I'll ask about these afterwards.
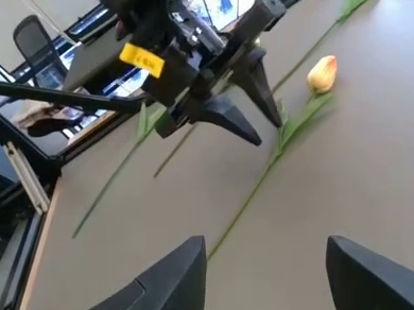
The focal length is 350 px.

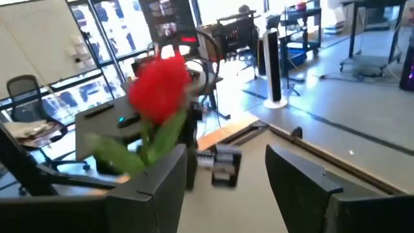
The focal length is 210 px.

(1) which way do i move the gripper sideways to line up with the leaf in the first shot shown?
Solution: right
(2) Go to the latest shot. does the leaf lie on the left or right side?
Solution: left
